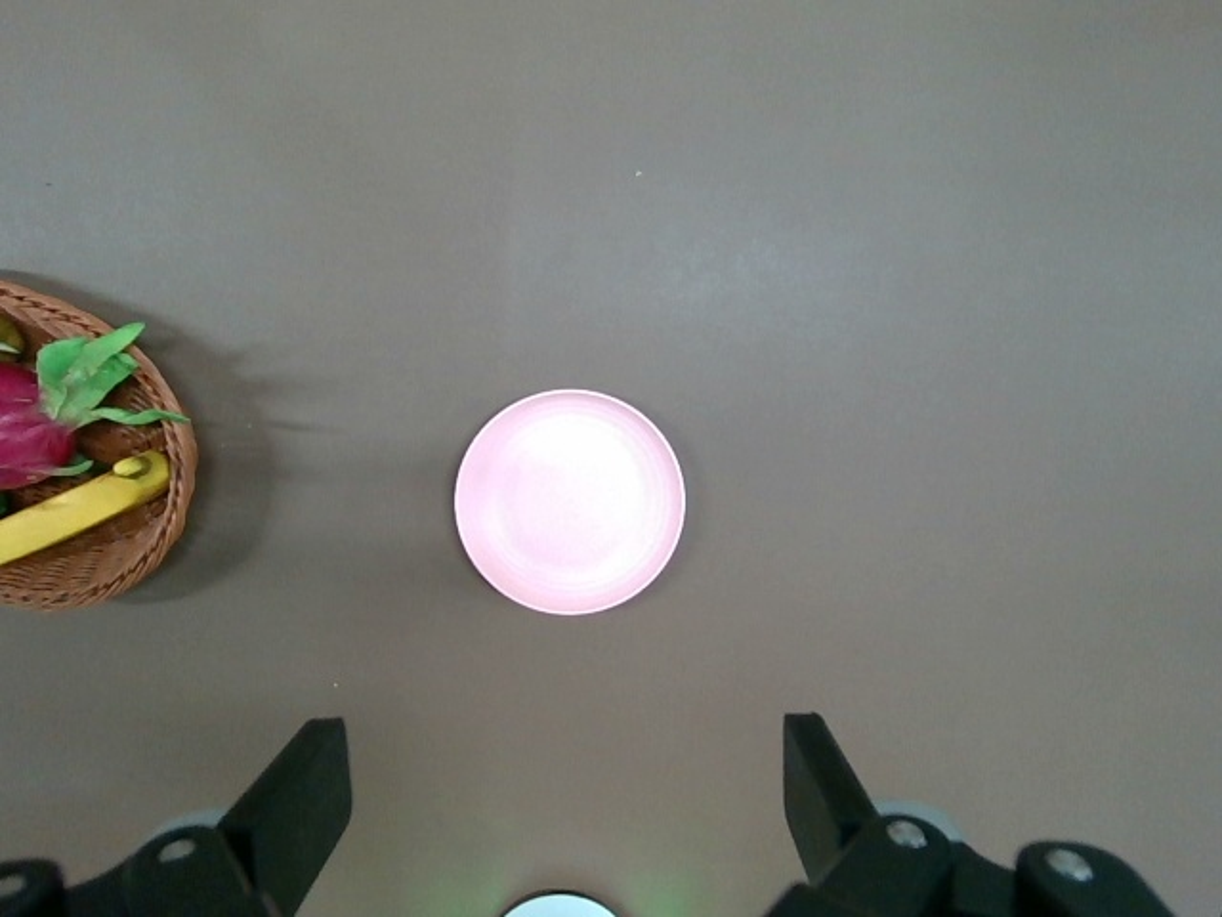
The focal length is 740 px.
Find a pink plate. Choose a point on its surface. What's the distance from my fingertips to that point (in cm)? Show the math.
Where the fingertips would meet: at (566, 730), depth ≈ 16.4 cm
Pink plate: at (569, 482), depth ≈ 64.7 cm
Ahead = object depth - fingertip depth = 64.7 - 16.4 = 48.3 cm
Right of the fingertips ≈ -2.9 cm
Down from the fingertips ≈ -4.2 cm
Total distance = √(ahead² + right² + down²) = √(48.3² + (-2.9)² + (-4.2)²) = 48.6 cm
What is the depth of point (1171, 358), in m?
0.662
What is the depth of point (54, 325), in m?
0.572
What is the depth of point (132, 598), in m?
0.656
